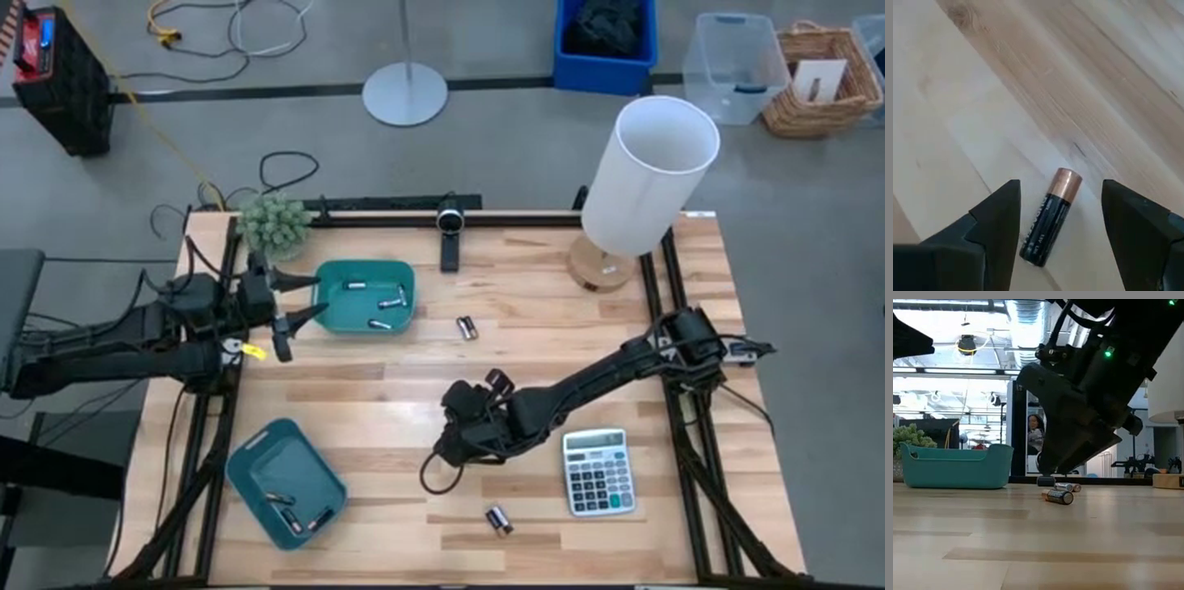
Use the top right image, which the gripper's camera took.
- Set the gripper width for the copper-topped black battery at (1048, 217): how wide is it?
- about 1.4 cm
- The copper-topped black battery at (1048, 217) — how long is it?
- about 5.0 cm
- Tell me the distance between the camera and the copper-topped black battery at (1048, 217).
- about 12.8 cm
